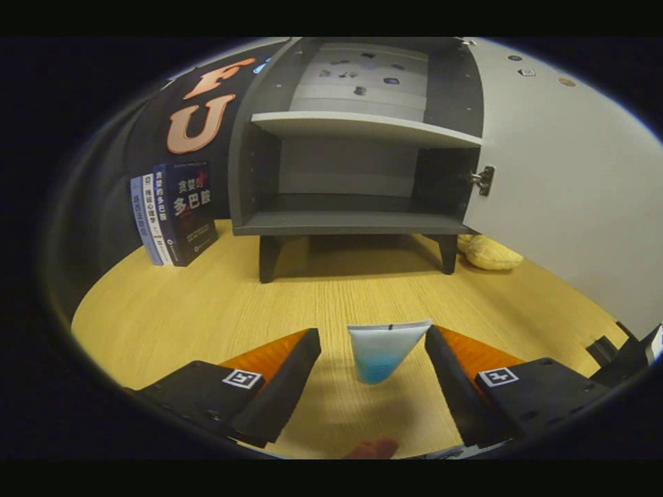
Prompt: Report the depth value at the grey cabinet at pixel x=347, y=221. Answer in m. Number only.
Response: 0.294

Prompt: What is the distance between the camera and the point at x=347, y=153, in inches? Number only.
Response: 17.9

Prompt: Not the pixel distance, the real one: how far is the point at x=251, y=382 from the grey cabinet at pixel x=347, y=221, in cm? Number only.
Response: 25.2

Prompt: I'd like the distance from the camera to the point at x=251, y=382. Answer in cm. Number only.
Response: 6.8

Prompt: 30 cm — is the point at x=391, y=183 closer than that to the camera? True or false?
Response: False.

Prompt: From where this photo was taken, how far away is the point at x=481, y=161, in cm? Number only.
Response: 25.6

